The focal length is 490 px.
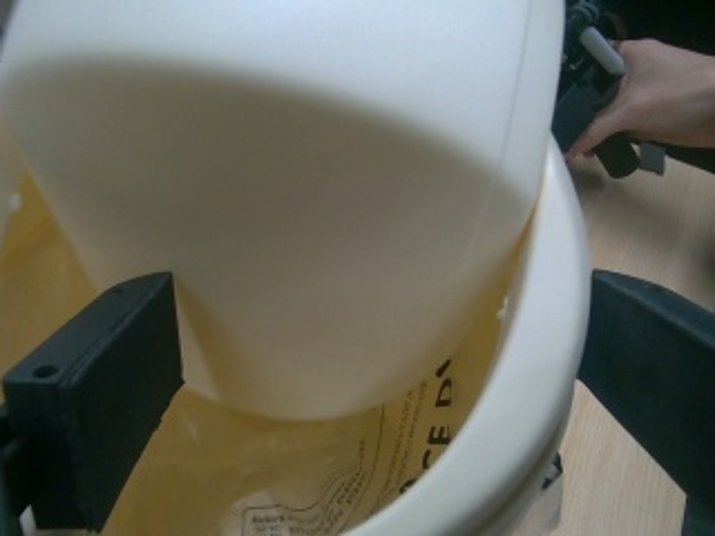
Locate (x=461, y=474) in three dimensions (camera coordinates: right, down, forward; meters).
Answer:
(0.016, 0.032, 0.075)

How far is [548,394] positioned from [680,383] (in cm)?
1.8

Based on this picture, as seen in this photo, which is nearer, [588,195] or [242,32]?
[242,32]

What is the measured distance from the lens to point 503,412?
7.9 centimetres

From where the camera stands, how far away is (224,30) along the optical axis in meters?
0.072

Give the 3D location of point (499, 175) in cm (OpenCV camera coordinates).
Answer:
(2.4, -1.6, 8.4)

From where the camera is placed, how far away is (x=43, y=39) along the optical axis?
7.5 cm

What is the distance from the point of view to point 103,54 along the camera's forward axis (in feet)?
0.238

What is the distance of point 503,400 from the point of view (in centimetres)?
7.9

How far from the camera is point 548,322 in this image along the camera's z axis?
0.269ft

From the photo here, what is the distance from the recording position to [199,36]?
0.236 ft

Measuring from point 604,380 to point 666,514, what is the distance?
204 mm

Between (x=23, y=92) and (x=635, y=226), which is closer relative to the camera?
(x=23, y=92)

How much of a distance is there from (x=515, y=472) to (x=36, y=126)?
0.328ft

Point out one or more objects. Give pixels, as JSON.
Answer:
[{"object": "hinged lid", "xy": [282, 202]}]

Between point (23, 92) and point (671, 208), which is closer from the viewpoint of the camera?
point (23, 92)

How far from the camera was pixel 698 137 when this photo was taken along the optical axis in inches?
13.45

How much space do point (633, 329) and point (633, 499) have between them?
207 mm
